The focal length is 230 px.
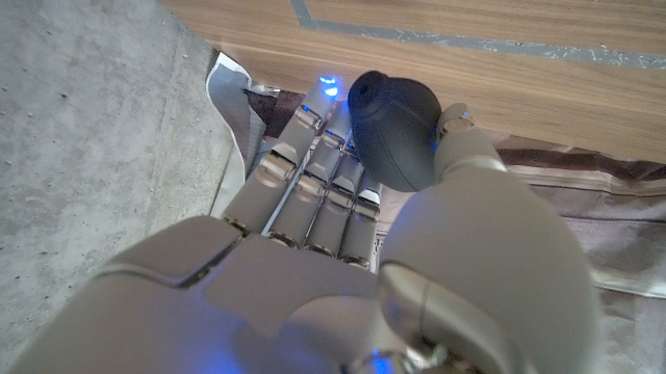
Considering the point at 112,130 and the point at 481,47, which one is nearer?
the point at 481,47

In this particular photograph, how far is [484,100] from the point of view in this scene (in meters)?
0.351

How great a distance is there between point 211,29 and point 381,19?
27.8 centimetres

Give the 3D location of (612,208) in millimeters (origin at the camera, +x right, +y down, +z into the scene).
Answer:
(484, 22, 410)

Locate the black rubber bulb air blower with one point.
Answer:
[395,131]

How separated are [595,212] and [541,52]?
349 mm

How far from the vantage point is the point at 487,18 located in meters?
0.207

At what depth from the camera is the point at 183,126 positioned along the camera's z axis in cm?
43.2

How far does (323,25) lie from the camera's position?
0.279 metres

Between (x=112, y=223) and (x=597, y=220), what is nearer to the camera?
(x=112, y=223)

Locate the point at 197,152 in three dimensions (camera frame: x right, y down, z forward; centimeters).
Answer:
(-28.5, -8.1, 47.4)

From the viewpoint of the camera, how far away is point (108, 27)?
0.962 feet

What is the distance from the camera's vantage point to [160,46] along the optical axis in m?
0.358

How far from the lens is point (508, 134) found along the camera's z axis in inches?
17.70

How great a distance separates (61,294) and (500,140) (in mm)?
740

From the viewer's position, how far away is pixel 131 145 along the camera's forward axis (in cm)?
35.5

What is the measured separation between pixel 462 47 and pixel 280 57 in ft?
0.920

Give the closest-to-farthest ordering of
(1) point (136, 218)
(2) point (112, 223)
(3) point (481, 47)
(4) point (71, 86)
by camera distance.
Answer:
(3) point (481, 47) → (4) point (71, 86) → (2) point (112, 223) → (1) point (136, 218)
